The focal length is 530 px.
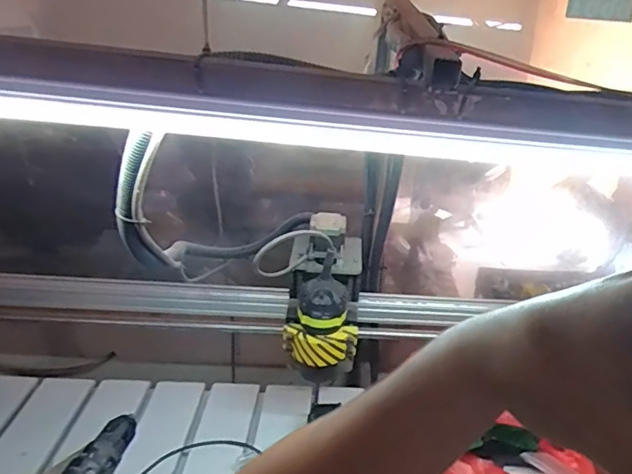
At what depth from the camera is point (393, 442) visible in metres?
0.268

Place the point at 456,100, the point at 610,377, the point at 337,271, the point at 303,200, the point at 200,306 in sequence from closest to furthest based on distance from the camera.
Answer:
the point at 610,377 → the point at 456,100 → the point at 337,271 → the point at 200,306 → the point at 303,200

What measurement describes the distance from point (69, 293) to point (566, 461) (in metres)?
0.910

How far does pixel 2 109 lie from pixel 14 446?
735 millimetres

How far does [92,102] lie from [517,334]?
0.382 meters

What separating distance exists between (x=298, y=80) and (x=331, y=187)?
862 mm

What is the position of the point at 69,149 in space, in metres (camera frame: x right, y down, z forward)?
(-0.520, -0.194, 1.237)

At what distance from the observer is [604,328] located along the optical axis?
0.179 meters

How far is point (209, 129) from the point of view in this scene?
18.29 inches

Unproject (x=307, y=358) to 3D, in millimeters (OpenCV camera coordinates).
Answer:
(-6, 188, 838)

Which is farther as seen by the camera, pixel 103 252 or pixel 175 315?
pixel 103 252

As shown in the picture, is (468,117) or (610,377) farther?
(468,117)

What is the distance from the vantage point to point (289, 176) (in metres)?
1.270

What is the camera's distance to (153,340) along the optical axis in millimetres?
1232

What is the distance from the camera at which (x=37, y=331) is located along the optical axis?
1222 mm

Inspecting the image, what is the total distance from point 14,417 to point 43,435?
0.081 metres

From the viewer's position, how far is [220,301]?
3.267ft

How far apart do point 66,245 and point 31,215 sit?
0.363ft

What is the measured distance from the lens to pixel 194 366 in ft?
4.087

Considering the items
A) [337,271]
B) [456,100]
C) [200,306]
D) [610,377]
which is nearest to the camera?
[610,377]

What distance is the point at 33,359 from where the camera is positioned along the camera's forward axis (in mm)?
1245

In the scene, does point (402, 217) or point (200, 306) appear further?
point (402, 217)

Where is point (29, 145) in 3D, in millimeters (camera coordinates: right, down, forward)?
(-608, -202, 1253)
